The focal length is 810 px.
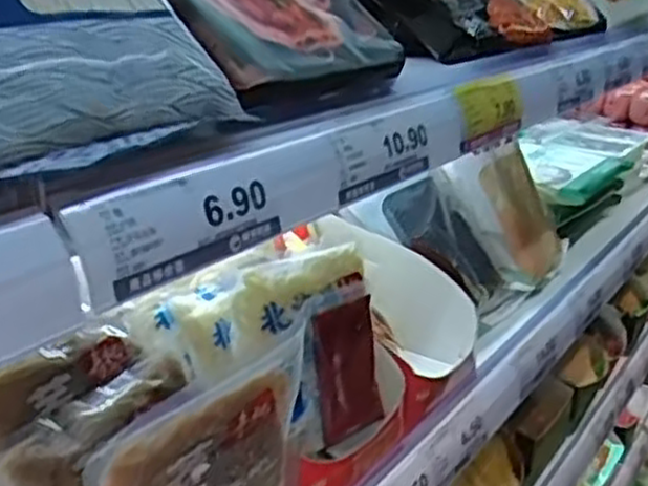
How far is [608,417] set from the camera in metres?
1.10

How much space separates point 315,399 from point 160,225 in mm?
228

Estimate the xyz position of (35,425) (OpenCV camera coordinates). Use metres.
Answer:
(-0.133, 0.085, 0.387)

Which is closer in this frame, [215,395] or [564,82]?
[215,395]

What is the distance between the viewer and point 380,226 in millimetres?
705

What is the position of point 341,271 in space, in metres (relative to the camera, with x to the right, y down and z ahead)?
(0.011, 0.018, 0.519)

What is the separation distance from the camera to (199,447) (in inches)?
14.05

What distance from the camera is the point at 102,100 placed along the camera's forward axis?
271mm

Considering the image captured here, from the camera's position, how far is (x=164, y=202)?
299mm

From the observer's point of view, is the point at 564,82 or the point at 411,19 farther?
the point at 564,82

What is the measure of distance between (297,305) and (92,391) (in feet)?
0.42

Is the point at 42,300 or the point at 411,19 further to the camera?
the point at 411,19

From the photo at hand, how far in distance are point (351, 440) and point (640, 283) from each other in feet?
2.96

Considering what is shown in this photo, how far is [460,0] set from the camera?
1.851 feet

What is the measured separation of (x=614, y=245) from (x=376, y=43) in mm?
634

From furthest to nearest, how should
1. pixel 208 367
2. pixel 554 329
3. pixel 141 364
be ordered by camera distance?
pixel 554 329 > pixel 208 367 > pixel 141 364

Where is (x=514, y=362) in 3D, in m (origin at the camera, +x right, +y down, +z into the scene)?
(0.167, 0.105, 0.705)

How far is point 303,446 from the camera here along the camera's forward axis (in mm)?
491

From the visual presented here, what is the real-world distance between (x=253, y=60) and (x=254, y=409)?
0.519 feet

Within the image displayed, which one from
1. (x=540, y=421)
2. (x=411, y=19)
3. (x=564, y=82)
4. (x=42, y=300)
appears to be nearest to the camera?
(x=42, y=300)

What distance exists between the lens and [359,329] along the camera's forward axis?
51.8 centimetres

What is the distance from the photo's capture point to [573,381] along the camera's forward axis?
1003mm

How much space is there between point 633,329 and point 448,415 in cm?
70.8
